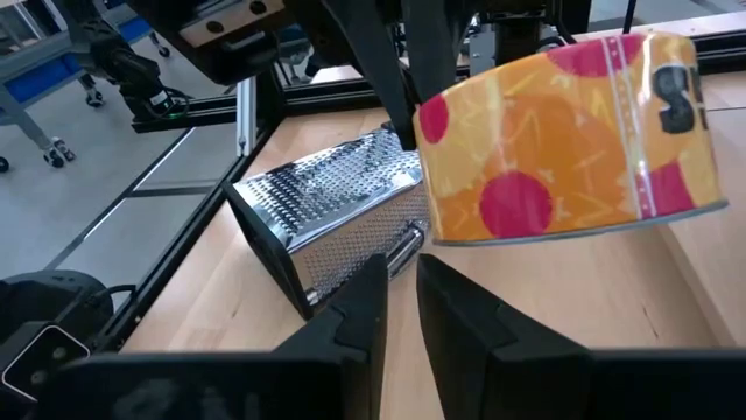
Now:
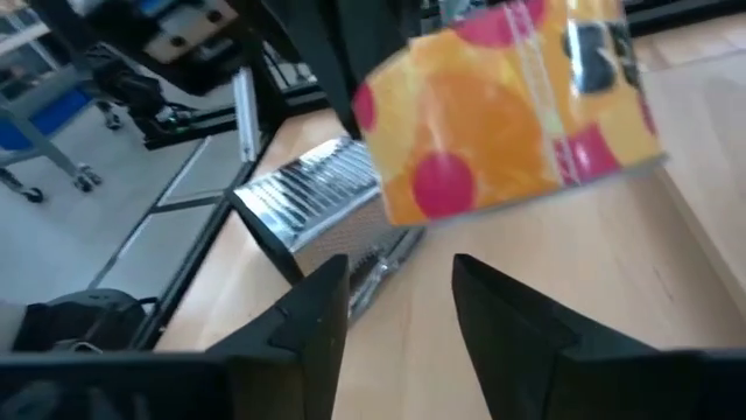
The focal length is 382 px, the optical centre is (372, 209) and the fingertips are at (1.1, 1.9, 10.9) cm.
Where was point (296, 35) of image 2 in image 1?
[353, 38]
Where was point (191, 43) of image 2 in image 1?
[226, 31]
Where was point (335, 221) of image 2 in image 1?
[335, 226]
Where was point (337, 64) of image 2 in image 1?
[398, 72]
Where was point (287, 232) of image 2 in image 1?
[285, 233]
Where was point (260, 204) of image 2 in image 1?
[259, 201]
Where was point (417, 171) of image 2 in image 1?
[487, 188]
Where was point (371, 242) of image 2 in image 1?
[367, 251]
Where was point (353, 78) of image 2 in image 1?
[413, 88]
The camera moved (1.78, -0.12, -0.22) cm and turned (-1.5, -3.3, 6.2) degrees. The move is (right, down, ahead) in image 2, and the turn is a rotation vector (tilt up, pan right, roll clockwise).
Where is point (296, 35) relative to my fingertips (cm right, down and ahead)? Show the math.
In image 1: (353, 38)
Lens distortion: small
Without the rotation = (353, 38) rotated by (1.5, 3.3, -6.2) degrees = (356, 28)
Shift in x = 356 - 296 = 60 px
Pixels from centre = 356 - 372 = -16 px
Depth = (focal length * move right - pixels from centre * move ahead) / shift = (382 * 1.78 - (-16) * (-0.22)) / 60 = (679.96 - 3.52) / 60 = 676.44 / 60 = 11.3 cm
Right of the camera = (x - centre x) * depth / focal length = (296 - 372) * 11.3 / 382 = -2.2 cm
Down from the camera = (y - centre y) * depth / focal length = (35 - 209) * 11.3 / 382 = -5.1 cm
From the fingertips = (right, down, depth) - fingertips = (-2.2, -5.1, 11.3) - (1.1, 1.9, 10.9) = (-3.3, -7.0, 0.4) cm
Would closing now pinch that exact spot? no
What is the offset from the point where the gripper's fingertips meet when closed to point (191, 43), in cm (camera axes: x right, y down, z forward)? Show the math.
In image 1: (226, 31)
Lens distortion: small
Without the rotation = (226, 31) rotated by (1.5, 3.3, -6.2) degrees = (231, 38)
Shift in x = 231 - 191 = 40 px
Pixels from centre = 231 - 372 = -141 px
Depth = (focal length * move right - pixels from centre * move ahead) / shift = (382 * 1.78 - (-141) * (-0.22)) / 40 = (679.96 - 31.02) / 40 = 648.94 / 40 = 16.2 cm
Right of the camera = (x - centre x) * depth / focal length = (191 - 372) * 16.2 / 382 = -7.7 cm
Down from the camera = (y - centre y) * depth / focal length = (43 - 209) * 16.2 / 382 = -7.0 cm
From the fingertips = (right, down, depth) - fingertips = (-7.7, -7.0, 16.2) - (1.1, 1.9, 10.9) = (-8.8, -8.9, 5.3) cm
Would closing now pinch that exact spot? no
